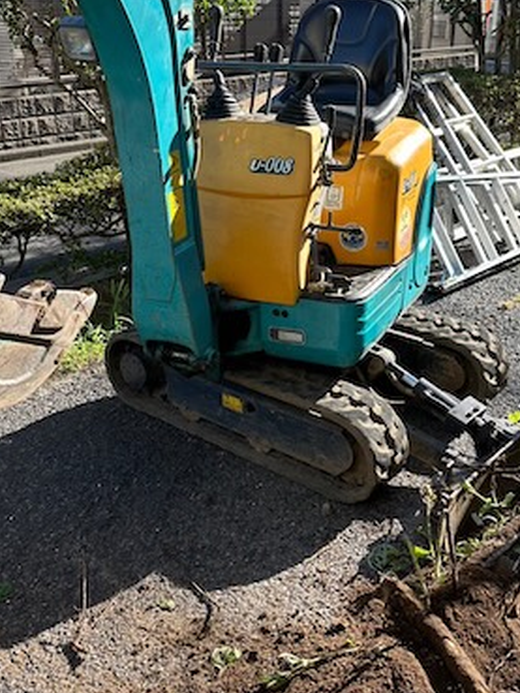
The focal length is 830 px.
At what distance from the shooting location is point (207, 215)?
4.09 meters

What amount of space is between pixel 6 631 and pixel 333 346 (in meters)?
1.90

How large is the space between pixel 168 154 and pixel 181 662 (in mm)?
2111

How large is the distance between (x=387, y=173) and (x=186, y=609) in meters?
2.31

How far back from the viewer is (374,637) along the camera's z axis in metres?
2.96

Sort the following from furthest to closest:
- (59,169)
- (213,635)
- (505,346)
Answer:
1. (59,169)
2. (505,346)
3. (213,635)

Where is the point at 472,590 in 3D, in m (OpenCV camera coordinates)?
(0.76, 0.87, 2.94)

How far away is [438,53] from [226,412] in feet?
44.8

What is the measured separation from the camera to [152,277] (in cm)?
402

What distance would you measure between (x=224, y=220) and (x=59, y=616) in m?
1.93

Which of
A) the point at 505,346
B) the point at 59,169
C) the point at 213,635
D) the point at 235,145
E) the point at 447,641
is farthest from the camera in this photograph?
the point at 59,169

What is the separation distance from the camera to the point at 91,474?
442cm

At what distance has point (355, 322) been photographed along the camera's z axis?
12.9 feet

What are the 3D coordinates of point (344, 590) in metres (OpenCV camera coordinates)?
(0.36, 1.05, 3.55)

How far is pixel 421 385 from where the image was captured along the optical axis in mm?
4148

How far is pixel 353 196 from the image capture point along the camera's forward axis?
4.29 metres

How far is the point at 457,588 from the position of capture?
9.68ft

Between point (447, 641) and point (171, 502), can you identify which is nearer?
point (447, 641)

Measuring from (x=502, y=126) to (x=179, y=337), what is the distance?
7367mm

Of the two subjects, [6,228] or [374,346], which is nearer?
[374,346]

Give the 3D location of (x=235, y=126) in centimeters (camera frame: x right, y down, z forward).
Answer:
(-11, -104, 393)

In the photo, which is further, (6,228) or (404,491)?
(6,228)

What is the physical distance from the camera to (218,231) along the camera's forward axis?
13.4 ft
